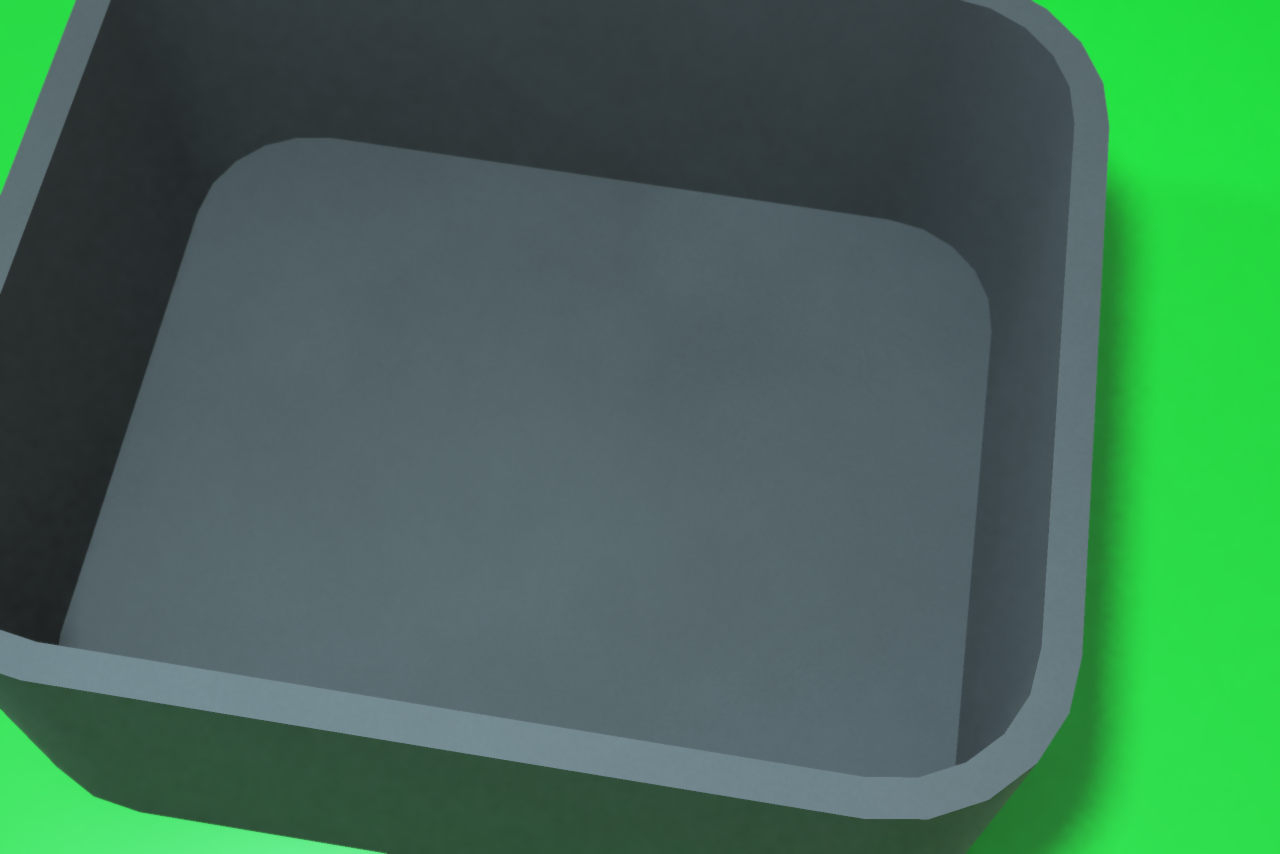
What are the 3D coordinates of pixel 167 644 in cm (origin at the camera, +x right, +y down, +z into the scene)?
(-8.9, 4.1, 33.6)

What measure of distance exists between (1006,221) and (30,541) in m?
0.194

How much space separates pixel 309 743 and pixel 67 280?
10.2 centimetres

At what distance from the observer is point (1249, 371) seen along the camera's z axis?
371 millimetres

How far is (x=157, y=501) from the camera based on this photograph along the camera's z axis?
1.146ft

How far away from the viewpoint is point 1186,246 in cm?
38.5

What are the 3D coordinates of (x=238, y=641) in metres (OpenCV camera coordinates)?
(-0.076, 0.041, 0.337)

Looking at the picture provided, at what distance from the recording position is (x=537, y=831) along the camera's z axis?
28.9 centimetres

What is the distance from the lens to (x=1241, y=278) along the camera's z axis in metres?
0.381

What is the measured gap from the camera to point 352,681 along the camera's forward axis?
0.334 metres

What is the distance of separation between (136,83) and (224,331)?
0.057 meters

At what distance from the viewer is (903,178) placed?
0.368 m

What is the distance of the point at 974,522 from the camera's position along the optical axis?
35.1 cm

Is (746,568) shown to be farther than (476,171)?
No

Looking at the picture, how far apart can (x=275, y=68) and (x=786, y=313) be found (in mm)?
117

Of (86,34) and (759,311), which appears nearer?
(86,34)

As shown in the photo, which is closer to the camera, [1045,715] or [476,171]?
[1045,715]

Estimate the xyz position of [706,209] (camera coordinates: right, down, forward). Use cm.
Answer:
(1.4, -4.7, 38.3)

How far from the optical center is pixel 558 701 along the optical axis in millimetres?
333

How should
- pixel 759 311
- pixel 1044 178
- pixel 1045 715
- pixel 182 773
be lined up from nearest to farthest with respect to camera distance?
pixel 1045 715 < pixel 182 773 < pixel 1044 178 < pixel 759 311

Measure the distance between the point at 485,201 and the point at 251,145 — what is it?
52 millimetres

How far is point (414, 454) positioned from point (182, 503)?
4.6cm

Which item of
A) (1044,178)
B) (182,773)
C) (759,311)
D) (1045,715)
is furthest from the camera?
(759,311)
